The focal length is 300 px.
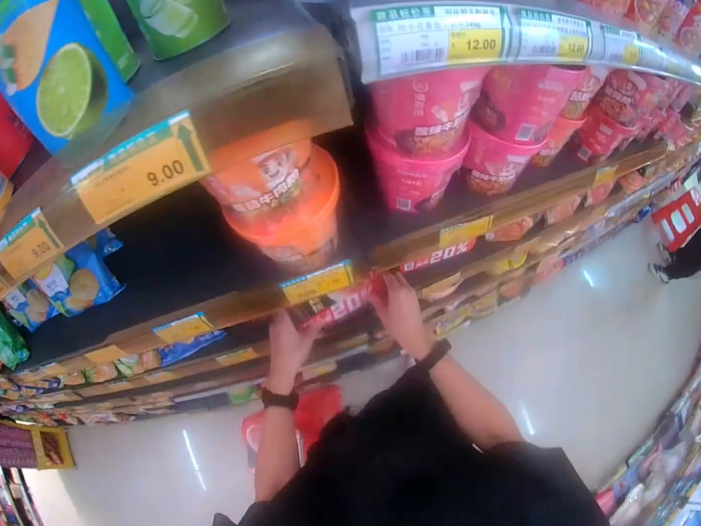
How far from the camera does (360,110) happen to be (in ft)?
0.888

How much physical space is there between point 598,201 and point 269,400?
37.24 inches

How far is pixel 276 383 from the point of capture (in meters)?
0.453

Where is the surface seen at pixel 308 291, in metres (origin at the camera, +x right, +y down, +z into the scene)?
(-0.052, 0.035, 0.371)

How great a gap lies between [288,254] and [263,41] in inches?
7.80

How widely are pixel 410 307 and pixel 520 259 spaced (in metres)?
0.484

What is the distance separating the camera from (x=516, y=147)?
281 mm

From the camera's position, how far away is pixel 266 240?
26.4 cm

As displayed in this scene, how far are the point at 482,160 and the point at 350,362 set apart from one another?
1.117m

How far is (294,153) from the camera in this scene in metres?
0.195

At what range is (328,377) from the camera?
132.7 cm

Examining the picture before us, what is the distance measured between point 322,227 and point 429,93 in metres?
0.162

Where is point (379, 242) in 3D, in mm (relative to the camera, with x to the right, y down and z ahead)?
(42, -29, 432)

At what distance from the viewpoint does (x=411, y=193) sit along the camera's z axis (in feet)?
1.098

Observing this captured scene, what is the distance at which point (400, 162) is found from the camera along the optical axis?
29.5cm

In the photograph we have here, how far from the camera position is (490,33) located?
12.1 centimetres

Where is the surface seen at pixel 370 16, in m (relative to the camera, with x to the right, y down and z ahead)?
(0.009, -0.115, 0.107)
